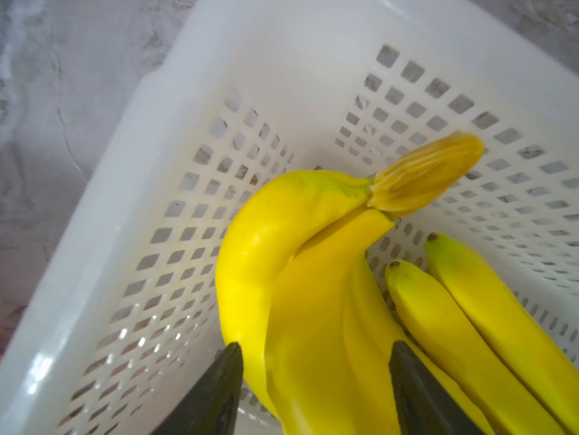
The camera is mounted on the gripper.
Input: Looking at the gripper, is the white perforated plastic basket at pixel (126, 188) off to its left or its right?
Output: Should be left.
